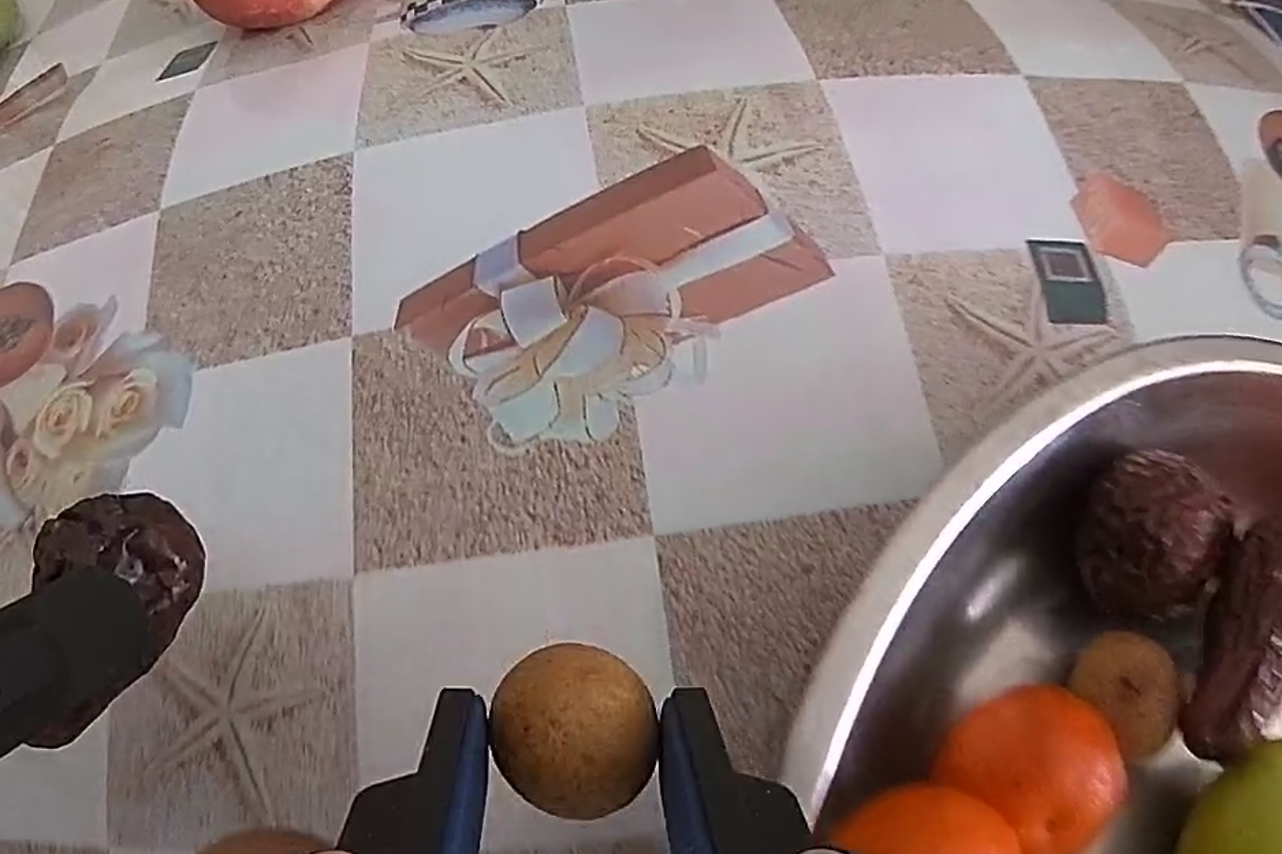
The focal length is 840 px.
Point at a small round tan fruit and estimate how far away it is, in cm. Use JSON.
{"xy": [576, 730], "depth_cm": 11.1}
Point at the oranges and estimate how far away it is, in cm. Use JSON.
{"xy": [1033, 778], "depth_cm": 11.9}
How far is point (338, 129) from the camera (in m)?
0.23
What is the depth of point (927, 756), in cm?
14.4
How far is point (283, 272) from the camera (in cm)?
21.3
